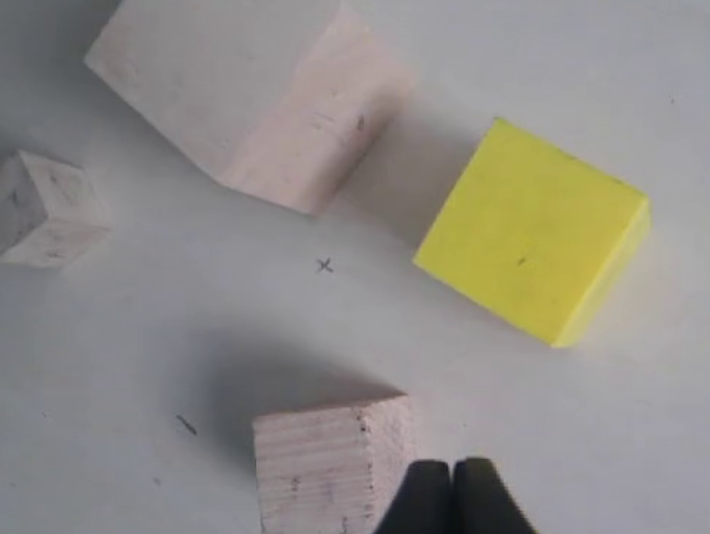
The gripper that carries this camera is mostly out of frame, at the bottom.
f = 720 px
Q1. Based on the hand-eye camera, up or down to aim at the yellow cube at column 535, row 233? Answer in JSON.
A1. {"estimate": "up"}

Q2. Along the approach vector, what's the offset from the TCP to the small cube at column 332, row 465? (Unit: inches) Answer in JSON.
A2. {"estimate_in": 5.6}

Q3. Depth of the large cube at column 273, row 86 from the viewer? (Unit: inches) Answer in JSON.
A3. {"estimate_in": 10.2}

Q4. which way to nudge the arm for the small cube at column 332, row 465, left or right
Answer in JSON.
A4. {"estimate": "left"}

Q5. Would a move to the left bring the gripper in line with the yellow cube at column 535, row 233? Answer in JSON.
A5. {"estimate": false}

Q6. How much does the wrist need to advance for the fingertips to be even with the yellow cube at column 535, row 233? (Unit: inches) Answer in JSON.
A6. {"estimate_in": 5.6}

